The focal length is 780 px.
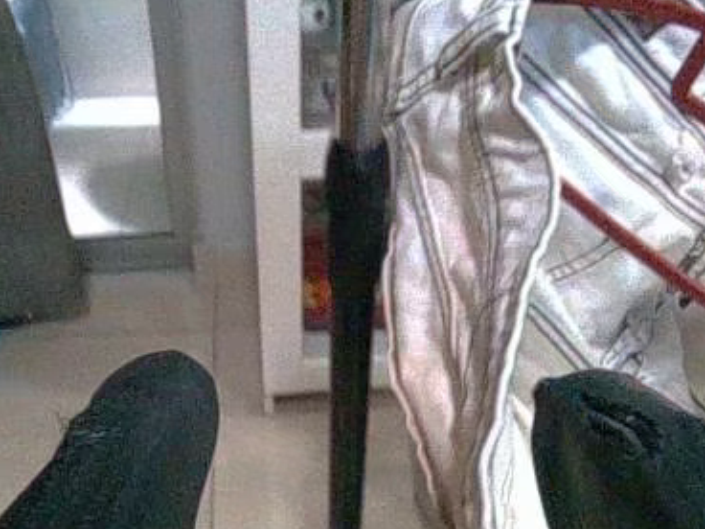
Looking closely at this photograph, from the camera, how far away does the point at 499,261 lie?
0.291m

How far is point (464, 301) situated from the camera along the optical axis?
303mm

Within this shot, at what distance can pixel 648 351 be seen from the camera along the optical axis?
339 millimetres

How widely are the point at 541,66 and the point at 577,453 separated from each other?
1.000 ft

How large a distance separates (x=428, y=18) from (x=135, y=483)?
1.014ft

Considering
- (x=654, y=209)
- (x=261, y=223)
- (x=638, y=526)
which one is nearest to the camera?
(x=638, y=526)

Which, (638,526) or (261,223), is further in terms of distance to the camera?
(261,223)

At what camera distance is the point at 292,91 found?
909mm

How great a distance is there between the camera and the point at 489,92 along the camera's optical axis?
1.032ft

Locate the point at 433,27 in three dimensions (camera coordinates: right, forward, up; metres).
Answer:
(0.034, 0.345, 0.099)

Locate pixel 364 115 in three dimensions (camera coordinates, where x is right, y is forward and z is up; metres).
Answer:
(0.005, 0.344, 0.063)

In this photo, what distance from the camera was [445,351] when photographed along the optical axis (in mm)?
307

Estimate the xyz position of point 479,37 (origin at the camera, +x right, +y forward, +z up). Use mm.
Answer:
(50, 323, 89)

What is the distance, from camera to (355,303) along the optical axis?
399mm

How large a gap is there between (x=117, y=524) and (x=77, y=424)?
0.019m

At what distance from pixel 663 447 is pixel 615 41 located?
31.3 cm

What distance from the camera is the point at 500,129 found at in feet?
1.007

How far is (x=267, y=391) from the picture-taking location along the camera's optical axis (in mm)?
1110

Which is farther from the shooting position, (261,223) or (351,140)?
(261,223)

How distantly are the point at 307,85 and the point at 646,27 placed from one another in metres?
0.620

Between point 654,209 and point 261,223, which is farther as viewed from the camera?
point 261,223

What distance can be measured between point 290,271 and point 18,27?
0.528m

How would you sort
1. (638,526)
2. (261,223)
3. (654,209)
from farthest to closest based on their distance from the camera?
(261,223) → (654,209) → (638,526)
